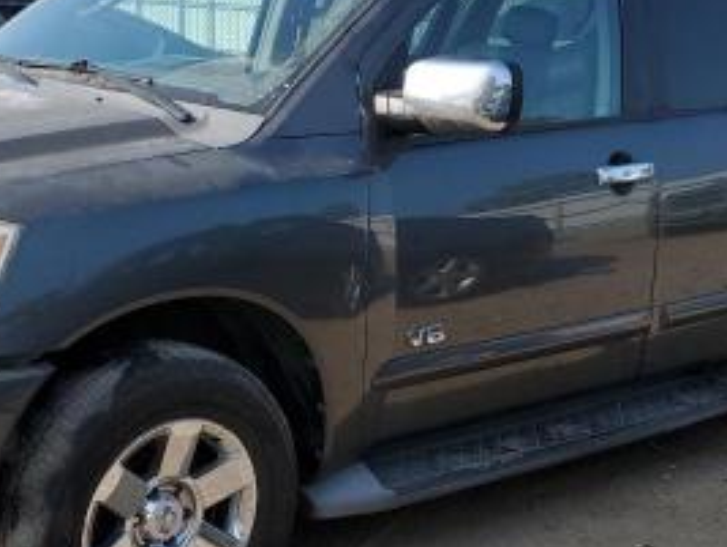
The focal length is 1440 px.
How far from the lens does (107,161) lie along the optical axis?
10.9 ft

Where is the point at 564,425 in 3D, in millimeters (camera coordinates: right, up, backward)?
(609, -464, -4418)

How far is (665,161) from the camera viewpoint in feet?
14.8

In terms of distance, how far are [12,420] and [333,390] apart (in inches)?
37.5

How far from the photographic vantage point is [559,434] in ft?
14.3

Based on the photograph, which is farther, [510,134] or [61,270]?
[510,134]

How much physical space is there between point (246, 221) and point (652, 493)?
2.11 metres

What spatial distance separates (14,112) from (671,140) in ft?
6.82

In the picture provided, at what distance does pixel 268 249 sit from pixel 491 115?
2.11ft

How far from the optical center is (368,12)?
3.84 meters

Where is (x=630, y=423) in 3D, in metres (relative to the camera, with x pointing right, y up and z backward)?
(0.83, -0.47, -4.59)

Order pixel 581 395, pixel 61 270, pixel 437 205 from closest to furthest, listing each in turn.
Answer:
pixel 61 270, pixel 437 205, pixel 581 395

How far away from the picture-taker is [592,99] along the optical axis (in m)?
4.39

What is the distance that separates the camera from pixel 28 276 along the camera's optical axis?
3.01 metres

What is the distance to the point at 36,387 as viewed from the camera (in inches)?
119

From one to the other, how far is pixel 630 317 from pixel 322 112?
4.49 feet

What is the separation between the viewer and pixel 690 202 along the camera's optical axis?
4.61m

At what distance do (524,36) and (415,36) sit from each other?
47cm

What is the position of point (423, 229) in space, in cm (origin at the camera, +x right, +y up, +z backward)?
(15, 11, -379)

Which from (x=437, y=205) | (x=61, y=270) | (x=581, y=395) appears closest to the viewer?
(x=61, y=270)

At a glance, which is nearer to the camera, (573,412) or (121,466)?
(121,466)

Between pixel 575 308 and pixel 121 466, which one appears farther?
pixel 575 308

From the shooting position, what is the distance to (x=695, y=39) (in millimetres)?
4796
